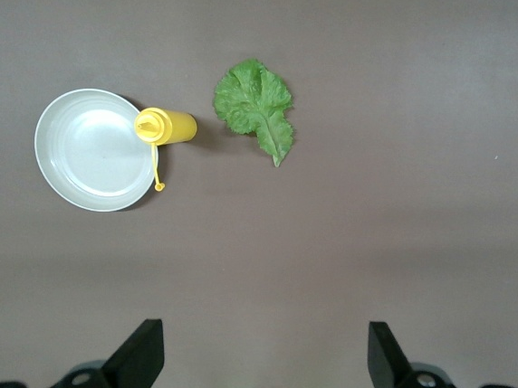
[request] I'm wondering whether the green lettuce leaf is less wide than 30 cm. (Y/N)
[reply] Y
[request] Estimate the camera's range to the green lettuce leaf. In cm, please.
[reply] Approx. 56.5 cm
